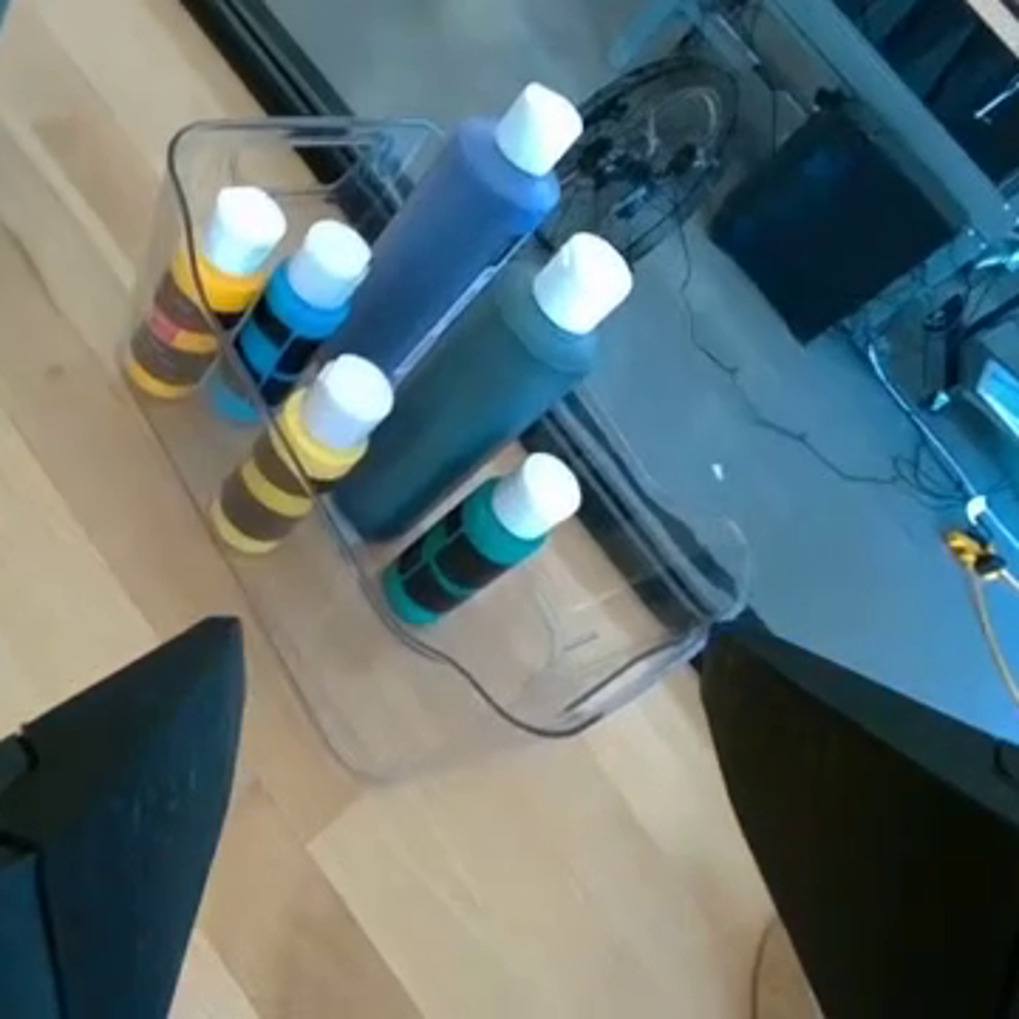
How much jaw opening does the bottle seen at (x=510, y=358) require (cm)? That'd be about 4.4 cm.
